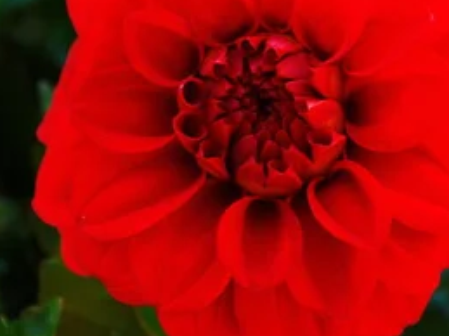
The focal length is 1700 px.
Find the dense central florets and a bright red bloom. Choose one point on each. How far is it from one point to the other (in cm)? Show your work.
Dense central florets: pixel (262, 115), depth ≈ 32.0 cm
Bright red bloom: pixel (274, 127), depth ≈ 31.9 cm
Difference across the image ≈ 0.3 cm
Depth difference = 32.0 - 31.9 = 0.1 cm
Total distance = sqrt(difference across the image^2 + depth difference^2) = sqrt(0.3^2 + 0.1^2) = 0.3 cm
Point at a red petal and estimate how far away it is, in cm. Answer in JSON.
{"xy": [169, 257], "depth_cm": 30.9}
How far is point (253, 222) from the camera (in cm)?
32.0
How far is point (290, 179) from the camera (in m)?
0.32
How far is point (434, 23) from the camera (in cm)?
30.3
